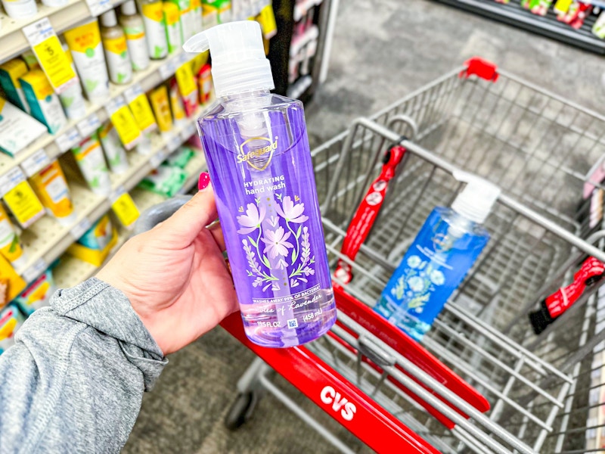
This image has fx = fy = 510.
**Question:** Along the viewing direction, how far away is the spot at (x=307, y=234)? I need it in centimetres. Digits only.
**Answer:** 43.8

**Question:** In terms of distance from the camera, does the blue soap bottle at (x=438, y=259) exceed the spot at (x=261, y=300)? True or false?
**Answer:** true

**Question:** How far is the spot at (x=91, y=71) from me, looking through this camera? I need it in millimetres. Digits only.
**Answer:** 730

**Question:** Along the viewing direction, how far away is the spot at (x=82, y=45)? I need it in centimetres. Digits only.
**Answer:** 69.7

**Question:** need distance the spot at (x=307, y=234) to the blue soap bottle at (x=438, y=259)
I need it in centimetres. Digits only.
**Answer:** 17.5

